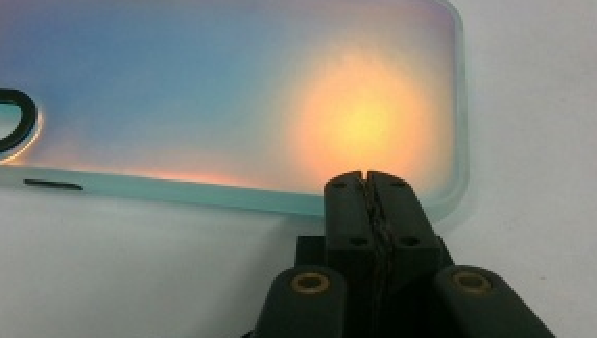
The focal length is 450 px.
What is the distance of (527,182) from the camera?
11.4cm

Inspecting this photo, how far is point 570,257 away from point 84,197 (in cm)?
12.2

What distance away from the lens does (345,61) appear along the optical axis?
0.13m

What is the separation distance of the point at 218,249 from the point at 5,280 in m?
0.05

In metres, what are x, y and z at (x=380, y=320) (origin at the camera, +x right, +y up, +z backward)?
(0.014, -0.025, -0.073)

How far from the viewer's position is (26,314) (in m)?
0.10

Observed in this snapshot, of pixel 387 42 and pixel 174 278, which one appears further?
pixel 387 42

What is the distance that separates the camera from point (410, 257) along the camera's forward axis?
2.79 inches

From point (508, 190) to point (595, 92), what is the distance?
4.5 centimetres

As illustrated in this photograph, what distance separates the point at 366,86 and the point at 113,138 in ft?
0.22

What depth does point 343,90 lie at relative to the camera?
0.12 meters

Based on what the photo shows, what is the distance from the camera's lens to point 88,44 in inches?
5.23

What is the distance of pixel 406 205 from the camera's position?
0.08 m

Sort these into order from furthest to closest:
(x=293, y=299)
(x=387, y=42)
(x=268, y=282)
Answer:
(x=387, y=42) → (x=268, y=282) → (x=293, y=299)

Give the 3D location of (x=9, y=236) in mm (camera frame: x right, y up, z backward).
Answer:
(-72, -17, -115)

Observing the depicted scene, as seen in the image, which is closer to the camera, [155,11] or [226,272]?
[226,272]

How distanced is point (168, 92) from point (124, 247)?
0.139 ft

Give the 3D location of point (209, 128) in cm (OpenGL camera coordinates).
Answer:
(-2.3, 1.0, -12.0)

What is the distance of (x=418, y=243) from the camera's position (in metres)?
0.07

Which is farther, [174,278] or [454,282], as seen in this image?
[174,278]

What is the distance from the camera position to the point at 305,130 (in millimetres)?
119

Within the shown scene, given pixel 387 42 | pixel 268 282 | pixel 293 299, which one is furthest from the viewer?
pixel 387 42

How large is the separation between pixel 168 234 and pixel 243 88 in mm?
44
